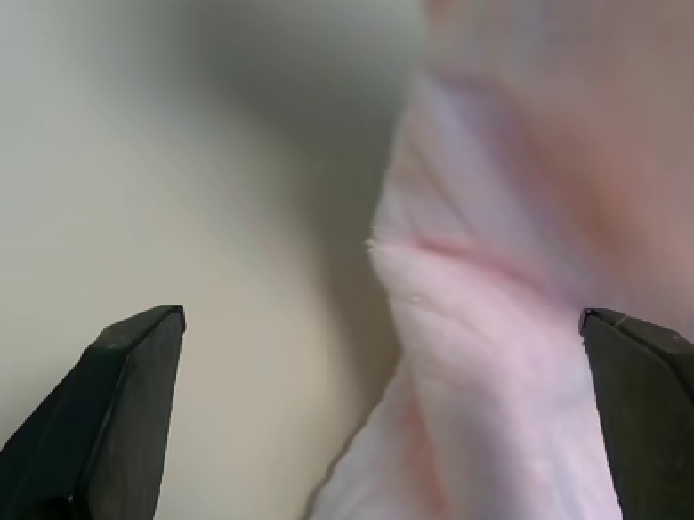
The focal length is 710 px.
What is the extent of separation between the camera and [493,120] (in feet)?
0.51

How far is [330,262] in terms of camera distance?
227 mm

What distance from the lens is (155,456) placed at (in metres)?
0.10

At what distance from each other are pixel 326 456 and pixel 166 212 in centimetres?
8.8

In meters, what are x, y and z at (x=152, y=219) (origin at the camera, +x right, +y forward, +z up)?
(-0.059, 0.209, 0.012)

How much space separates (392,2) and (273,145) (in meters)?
0.16

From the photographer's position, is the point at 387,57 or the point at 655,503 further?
the point at 387,57

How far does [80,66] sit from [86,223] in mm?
75

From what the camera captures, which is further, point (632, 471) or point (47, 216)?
point (47, 216)

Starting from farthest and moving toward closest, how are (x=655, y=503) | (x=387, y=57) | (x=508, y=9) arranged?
1. (x=387, y=57)
2. (x=508, y=9)
3. (x=655, y=503)

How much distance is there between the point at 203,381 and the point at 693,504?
12.3 cm

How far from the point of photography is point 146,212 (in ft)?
0.69

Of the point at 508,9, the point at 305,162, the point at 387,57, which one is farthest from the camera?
the point at 387,57

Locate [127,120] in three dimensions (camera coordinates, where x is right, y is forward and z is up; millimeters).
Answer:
(-74, 232, 47)

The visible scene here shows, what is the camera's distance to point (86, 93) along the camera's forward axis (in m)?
0.23

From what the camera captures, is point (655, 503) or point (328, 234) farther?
point (328, 234)

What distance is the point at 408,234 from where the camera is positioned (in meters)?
0.17

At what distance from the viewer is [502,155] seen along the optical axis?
0.16 meters

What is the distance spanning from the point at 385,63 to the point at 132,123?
0.461ft

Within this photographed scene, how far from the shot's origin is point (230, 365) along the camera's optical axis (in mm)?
186

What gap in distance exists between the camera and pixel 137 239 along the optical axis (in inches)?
7.92

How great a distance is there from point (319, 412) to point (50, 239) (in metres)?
0.09

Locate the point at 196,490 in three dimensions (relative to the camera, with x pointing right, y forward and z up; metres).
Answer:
(-0.034, 0.159, -0.053)
